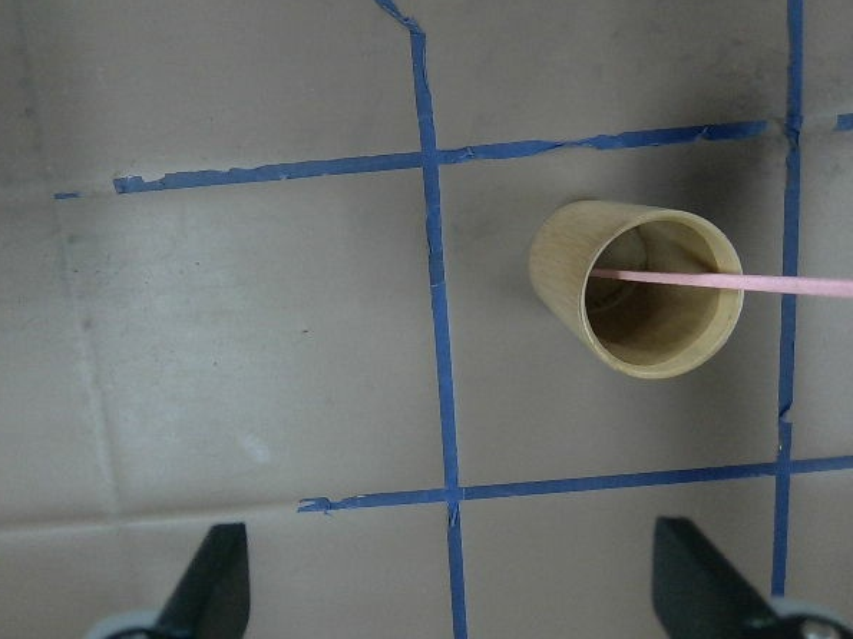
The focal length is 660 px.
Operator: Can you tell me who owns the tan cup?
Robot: I can't tell who owns it from what I see.
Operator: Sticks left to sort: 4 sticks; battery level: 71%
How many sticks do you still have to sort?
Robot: 4 sticks
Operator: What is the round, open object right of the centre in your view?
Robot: A tan, wood-like cup
Operator: the move, not forward, that aims the claw at the pale pink chopstick at pixel (740,281)?
Robot: Roughly 15.0 centimeters to the right and 5.1 centimeters up.
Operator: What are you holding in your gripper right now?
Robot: I'm not holding anything; my gripper is open and empty.
Operator: How far away along the pointing direction is the pale pink chopstick at pixel (740,281) from the gripper fingertips?
Robot: Around 15.9 centimeters to go.
